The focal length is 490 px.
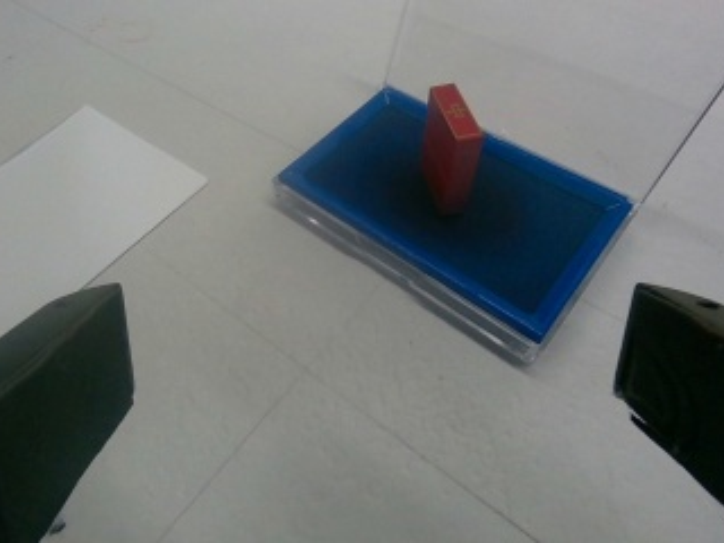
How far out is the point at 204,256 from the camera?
21.9 centimetres

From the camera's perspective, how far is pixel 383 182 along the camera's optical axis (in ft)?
0.733

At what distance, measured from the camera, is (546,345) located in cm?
19.6

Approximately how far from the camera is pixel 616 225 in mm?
209

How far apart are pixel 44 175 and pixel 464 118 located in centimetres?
21.7

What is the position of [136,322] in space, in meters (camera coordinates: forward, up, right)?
(0.200, -0.021, -0.095)

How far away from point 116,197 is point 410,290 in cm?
15.4

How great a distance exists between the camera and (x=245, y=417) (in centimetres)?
17.9

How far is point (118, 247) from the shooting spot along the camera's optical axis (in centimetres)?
22.2

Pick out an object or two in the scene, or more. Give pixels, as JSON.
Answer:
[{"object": "clear case", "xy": [575, 286]}]

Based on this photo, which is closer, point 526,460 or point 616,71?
point 526,460

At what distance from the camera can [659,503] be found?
167mm

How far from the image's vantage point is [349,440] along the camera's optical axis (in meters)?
0.175

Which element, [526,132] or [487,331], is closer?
[487,331]

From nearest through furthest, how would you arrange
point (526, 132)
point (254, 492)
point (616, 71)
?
point (254, 492)
point (526, 132)
point (616, 71)

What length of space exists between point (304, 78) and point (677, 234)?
0.210 meters

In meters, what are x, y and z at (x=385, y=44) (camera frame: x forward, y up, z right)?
(0.310, 0.143, 0.014)

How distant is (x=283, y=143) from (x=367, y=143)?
0.164ft
